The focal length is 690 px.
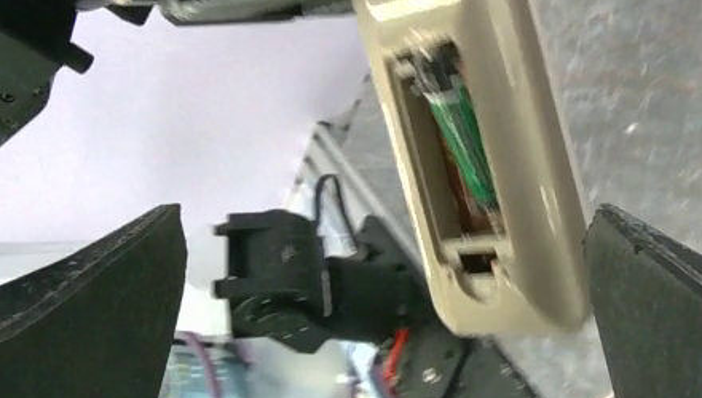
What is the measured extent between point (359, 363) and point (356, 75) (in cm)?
34.6

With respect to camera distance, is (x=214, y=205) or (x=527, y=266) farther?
(x=214, y=205)

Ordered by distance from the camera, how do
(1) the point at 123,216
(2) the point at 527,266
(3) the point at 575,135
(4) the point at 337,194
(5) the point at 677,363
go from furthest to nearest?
(1) the point at 123,216 > (4) the point at 337,194 > (3) the point at 575,135 > (2) the point at 527,266 > (5) the point at 677,363

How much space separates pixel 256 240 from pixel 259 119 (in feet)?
1.08

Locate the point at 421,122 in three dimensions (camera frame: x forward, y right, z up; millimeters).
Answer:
(178, 19, 20)

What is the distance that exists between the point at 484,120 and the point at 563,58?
300 millimetres

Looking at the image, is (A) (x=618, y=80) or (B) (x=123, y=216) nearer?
(A) (x=618, y=80)

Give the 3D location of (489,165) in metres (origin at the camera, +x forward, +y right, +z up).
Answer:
(0.164, 0.033, 0.008)

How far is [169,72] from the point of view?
2.403ft

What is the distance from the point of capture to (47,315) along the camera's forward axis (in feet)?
0.30

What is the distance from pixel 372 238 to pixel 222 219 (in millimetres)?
273

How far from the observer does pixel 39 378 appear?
91 millimetres

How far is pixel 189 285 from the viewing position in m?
0.46

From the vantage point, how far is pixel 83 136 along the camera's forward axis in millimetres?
732

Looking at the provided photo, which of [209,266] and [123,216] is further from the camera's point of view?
[123,216]

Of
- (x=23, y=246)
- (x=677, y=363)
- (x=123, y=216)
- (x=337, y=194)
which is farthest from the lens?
(x=123, y=216)

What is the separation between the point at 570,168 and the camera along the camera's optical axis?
162mm

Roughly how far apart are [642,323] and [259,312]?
37.1cm

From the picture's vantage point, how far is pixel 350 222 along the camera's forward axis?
0.68 meters

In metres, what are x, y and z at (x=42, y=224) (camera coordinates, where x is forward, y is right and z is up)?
(0.758, -0.327, -0.025)

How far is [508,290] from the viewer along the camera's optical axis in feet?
0.55

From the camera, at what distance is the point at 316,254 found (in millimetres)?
500

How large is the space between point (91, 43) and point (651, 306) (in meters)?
0.68
